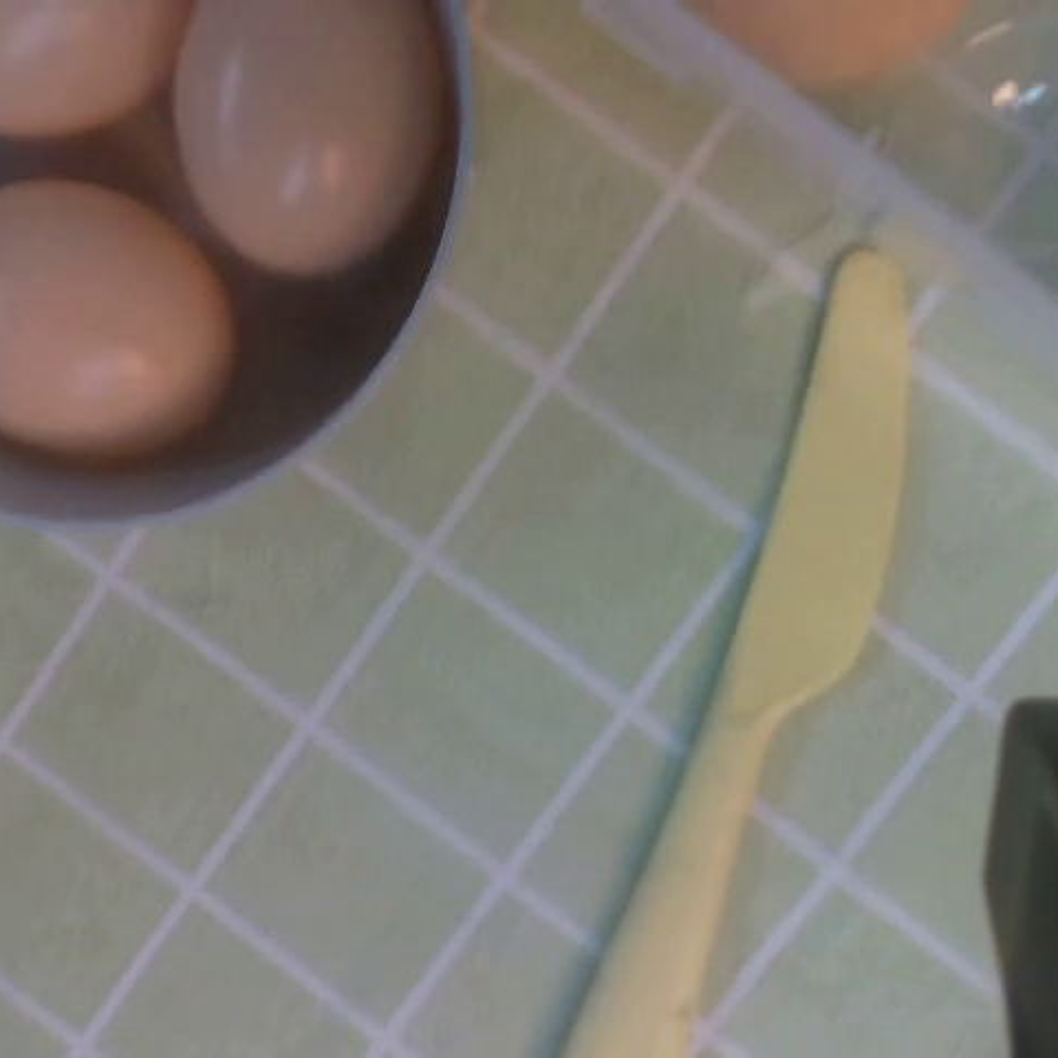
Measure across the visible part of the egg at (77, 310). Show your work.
True span ≈ 4.4 cm
Endpoints: (32, 446), (116, 195)
Apparent span = sqrt((116 - 32)^2 + (446 - 195)^2) = 265 px
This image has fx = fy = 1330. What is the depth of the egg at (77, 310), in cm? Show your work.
Depth = focal length * true span / apparent span = 1330 * 4.4 / 265 = 22.1 cm
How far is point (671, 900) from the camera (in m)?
0.251
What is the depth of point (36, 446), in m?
0.224
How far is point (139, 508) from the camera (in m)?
0.213
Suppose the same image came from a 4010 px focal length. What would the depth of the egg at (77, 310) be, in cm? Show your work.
Depth = focal length * true span / apparent span = 4010 * 4.4 / 265 = 66.6 cm
